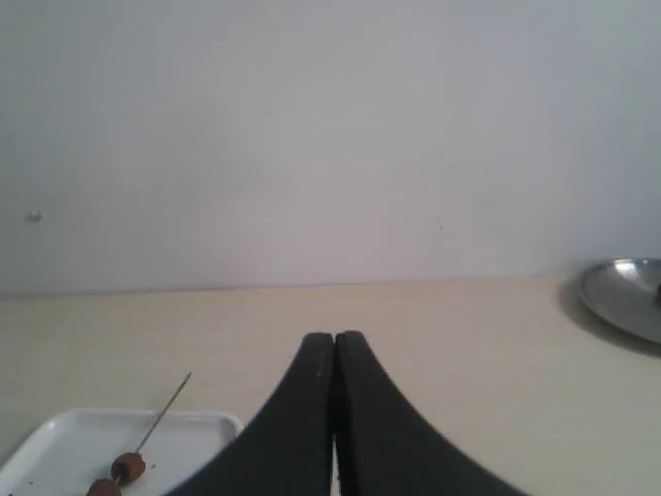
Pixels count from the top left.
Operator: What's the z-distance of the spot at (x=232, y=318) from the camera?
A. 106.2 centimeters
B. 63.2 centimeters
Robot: B. 63.2 centimeters
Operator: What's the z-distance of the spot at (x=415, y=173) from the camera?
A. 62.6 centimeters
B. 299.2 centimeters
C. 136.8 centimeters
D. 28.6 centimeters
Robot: A. 62.6 centimeters
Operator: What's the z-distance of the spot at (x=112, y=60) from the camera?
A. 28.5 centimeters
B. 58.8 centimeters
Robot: B. 58.8 centimeters
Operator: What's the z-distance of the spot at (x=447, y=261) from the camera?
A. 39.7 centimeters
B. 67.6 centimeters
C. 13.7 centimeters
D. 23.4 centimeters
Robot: B. 67.6 centimeters
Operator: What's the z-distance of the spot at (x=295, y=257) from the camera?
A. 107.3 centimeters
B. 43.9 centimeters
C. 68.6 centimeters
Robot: C. 68.6 centimeters
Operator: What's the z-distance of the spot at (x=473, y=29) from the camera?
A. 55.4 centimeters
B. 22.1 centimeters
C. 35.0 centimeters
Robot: A. 55.4 centimeters
